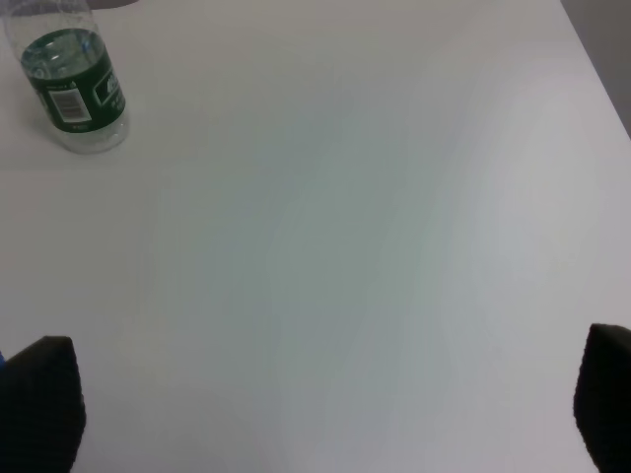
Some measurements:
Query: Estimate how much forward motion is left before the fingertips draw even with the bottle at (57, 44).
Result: Estimated 12.2 in.
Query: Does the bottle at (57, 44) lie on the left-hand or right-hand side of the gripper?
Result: Easy: left.
